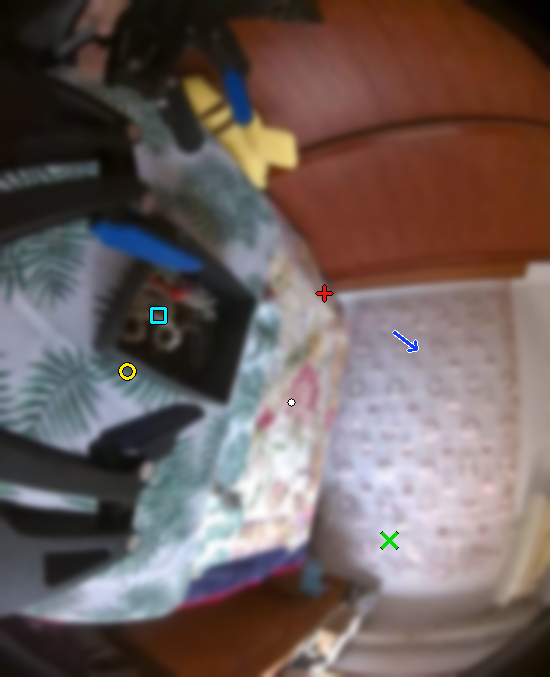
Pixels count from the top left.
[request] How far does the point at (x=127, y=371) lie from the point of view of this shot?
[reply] Its depth is about 217 millimetres.
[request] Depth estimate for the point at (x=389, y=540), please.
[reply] Depth: 1264 millimetres.
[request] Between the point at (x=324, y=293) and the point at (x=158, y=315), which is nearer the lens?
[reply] I'd say the point at (x=158, y=315).
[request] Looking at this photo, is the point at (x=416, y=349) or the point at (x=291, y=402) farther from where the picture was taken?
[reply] The point at (x=416, y=349).
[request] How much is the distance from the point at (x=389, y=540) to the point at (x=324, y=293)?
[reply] Approximately 1768 millimetres.
